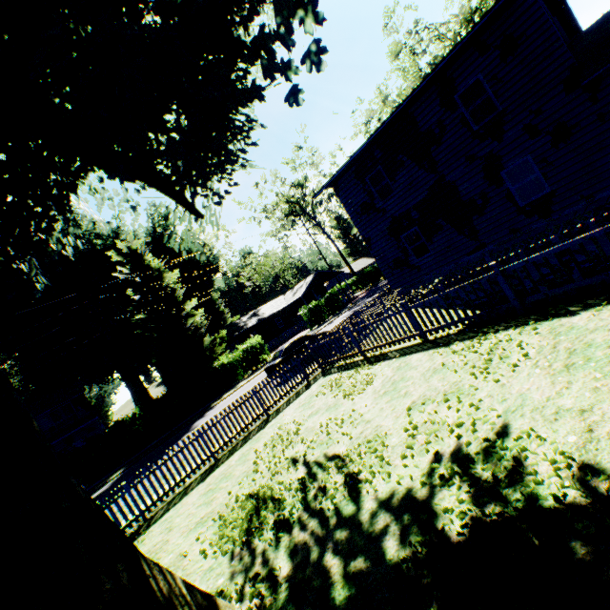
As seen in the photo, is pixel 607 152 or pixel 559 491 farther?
pixel 607 152

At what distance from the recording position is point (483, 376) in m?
5.99

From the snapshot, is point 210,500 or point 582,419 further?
point 210,500

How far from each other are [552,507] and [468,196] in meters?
12.9

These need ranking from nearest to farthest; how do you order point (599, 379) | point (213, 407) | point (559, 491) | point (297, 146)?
1. point (559, 491)
2. point (599, 379)
3. point (213, 407)
4. point (297, 146)

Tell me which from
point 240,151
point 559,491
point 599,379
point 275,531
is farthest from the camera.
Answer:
point 240,151

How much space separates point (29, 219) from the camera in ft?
27.2

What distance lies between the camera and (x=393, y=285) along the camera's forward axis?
1738cm

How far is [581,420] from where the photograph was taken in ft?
12.7

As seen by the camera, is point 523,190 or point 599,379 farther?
point 523,190

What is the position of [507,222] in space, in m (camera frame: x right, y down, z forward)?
(8.33, -3.39, 12.55)

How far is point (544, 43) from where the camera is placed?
9.91 m

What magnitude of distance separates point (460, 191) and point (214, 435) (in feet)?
46.2

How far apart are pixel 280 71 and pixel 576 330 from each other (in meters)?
8.98

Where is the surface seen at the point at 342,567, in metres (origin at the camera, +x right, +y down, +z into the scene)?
(0.47, 3.31, 3.84)

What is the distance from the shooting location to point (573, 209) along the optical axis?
36.0 feet

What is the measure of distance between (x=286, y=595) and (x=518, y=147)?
48.1 ft

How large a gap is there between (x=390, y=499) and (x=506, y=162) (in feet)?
42.3

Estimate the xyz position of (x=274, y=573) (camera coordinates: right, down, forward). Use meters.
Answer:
(-0.44, 3.79, 4.31)

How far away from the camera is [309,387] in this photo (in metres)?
12.9

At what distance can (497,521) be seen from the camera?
3.25 metres

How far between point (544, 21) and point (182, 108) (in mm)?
11662

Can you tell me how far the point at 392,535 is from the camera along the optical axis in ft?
12.7
